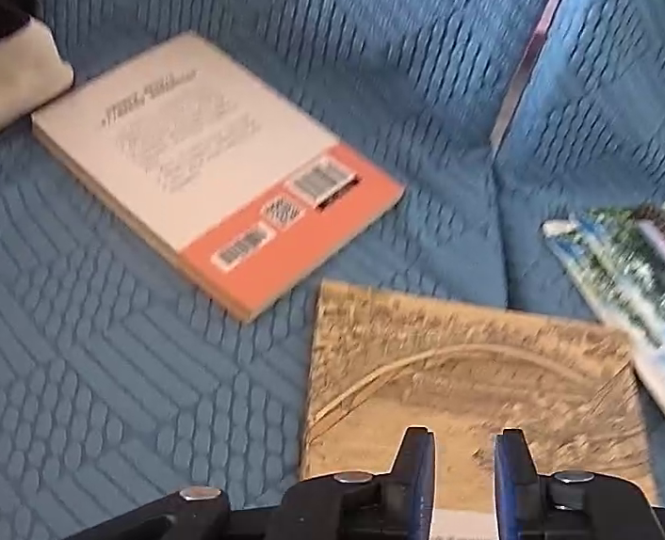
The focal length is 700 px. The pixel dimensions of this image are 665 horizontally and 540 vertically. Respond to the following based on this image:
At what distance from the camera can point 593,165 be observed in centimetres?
50.1

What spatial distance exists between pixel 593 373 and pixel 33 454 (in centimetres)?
31.0

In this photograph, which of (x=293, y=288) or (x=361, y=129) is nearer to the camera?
(x=293, y=288)

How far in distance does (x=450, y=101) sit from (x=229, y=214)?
0.19 meters

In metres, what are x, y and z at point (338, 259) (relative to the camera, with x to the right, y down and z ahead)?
(0.004, -0.007, 0.425)

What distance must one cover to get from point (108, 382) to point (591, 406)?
26.3 centimetres

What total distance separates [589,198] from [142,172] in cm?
33.1

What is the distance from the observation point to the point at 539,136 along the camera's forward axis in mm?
484

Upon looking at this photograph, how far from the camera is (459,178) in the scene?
0.49 metres

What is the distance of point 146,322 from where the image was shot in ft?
1.22

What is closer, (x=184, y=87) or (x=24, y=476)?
(x=24, y=476)

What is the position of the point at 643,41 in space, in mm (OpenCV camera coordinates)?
(210, -161, 436)

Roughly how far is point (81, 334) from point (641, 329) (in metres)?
0.34

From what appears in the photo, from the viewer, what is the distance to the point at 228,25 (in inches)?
19.55

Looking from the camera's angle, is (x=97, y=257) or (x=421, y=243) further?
(x=421, y=243)

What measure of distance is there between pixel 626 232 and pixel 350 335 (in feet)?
0.79

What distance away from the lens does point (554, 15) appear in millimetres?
426

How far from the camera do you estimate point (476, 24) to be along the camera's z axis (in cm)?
45.2

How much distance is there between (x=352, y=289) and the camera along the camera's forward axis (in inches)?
15.84

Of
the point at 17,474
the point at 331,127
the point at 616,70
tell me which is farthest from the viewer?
the point at 331,127

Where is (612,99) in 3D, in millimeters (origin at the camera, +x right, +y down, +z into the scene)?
(194, -122, 458)

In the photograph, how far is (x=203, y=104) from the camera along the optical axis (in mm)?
470

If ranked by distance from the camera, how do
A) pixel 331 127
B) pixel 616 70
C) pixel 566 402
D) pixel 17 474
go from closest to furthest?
1. pixel 17 474
2. pixel 566 402
3. pixel 616 70
4. pixel 331 127
